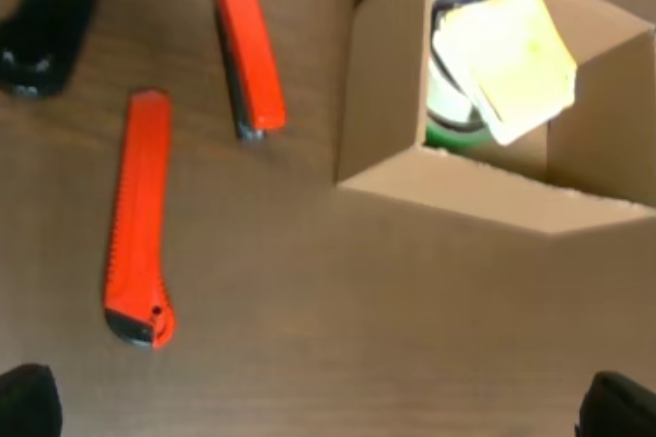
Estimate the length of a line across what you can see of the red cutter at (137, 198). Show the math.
Physical span ≈ 14.1 cm
Edge pixels: (136, 94), (140, 344)
Apparent span = √((140 − 136)² + (344 − 94)²) = 250 px
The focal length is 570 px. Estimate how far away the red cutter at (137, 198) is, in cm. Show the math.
Depth = focal length × physical span / apparent span = 570 × 14.1 / 250 = 32.1 cm
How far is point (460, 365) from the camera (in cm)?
39.3
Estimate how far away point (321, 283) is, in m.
0.362
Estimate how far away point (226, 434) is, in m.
0.321
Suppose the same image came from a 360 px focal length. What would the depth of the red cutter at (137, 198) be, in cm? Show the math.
Depth = focal length × physical span / apparent span = 360 × 14.1 / 250 = 20.3 cm
